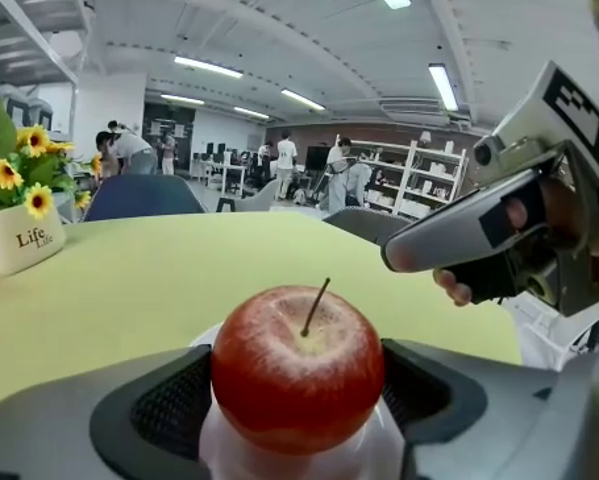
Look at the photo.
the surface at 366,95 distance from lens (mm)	3517
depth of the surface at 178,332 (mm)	134
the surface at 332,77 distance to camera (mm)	3319
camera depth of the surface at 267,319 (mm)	88
